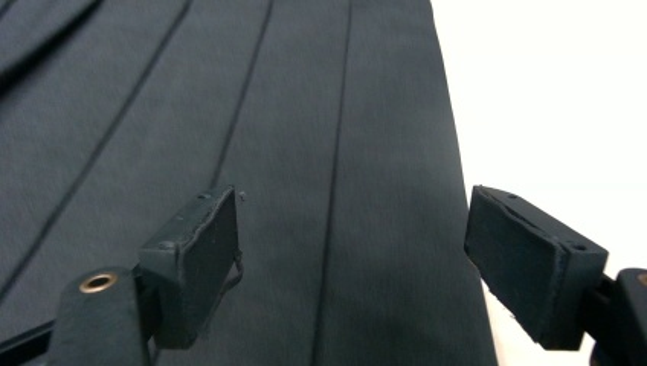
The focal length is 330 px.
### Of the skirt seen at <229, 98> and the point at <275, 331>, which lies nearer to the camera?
the point at <275, 331>

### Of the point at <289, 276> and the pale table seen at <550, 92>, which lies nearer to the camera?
the point at <289, 276>

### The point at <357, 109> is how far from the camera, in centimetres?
approx. 17.5 centimetres

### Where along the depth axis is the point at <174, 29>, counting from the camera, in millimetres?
approx. 203 millimetres

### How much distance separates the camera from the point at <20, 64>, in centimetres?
approx. 19.3 centimetres

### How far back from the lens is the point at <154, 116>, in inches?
approx. 6.9 inches

